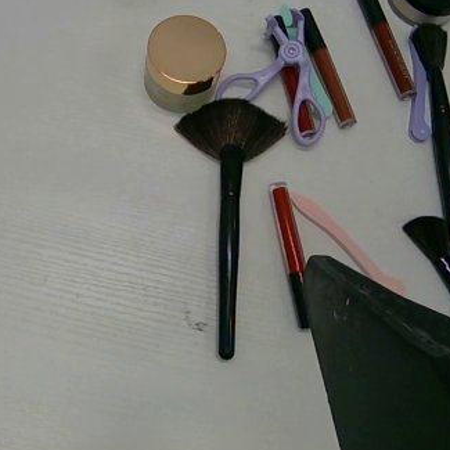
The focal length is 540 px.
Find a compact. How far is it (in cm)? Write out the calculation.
Location: (183, 58)
Opposite edges: (174, 113), (193, 16)
Size in the image = sqrt((193 - 174)^2 + (113 - 16)^2) = 99 px
Physical size: about 6.9 cm
Depth = focal length * physical size / size in the image = 540 * 6.9 / 99 = 37.6 cm
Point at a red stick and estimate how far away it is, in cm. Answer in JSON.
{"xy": [285, 234], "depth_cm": 37.7}
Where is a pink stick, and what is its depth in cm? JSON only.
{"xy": [346, 247], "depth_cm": 38.4}
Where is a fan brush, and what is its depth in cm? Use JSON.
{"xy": [230, 182], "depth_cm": 38.3}
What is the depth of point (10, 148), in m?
0.389
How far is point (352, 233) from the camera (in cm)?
39.0
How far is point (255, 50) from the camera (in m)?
0.428
